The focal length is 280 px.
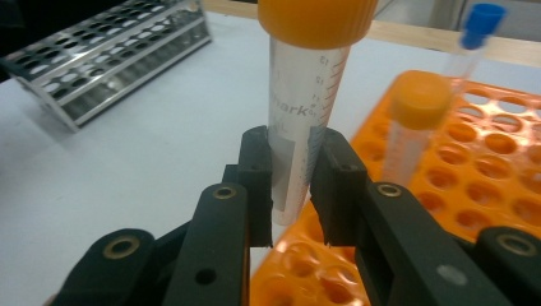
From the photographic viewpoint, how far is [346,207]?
3.13 inches

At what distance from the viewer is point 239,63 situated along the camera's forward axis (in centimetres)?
39.0

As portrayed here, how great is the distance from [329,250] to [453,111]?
0.14 m

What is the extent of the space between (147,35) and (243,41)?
0.14 m

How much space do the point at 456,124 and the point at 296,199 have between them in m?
0.16

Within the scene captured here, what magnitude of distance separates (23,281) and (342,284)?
243mm

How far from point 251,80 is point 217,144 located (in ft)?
0.37

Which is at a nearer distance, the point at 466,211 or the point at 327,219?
the point at 327,219

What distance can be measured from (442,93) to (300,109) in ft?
0.20

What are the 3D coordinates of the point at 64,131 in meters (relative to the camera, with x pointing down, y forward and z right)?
(-0.025, 0.336, -0.251)

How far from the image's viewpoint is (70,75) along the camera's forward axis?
316 millimetres

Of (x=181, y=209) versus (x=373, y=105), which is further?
(x=373, y=105)

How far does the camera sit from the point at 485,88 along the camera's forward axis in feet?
0.71

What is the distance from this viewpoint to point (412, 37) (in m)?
0.41

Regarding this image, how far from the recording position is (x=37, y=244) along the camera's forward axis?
235 millimetres

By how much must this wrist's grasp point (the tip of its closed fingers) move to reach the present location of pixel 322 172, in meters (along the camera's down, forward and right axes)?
(0.000, -0.026, 0.007)

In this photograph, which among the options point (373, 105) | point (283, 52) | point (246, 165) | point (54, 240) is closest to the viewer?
point (283, 52)

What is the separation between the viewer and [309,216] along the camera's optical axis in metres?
0.16

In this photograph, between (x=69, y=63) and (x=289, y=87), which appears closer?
(x=289, y=87)

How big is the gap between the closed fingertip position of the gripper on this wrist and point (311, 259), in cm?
6.3

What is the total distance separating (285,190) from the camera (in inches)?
3.78

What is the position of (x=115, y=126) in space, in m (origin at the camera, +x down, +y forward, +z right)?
(-0.031, 0.329, -0.184)

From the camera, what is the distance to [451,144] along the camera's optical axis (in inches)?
7.25

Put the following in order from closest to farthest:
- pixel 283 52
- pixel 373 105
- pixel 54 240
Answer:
pixel 283 52 → pixel 54 240 → pixel 373 105

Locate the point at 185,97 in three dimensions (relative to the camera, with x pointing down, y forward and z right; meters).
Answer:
(-0.070, 0.351, -0.107)

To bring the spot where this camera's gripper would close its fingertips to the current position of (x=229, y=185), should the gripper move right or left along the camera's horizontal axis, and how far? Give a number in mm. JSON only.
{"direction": "left", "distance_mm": 20}

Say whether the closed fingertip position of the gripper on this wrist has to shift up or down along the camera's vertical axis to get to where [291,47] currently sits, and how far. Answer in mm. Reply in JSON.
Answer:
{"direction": "up", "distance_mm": 28}
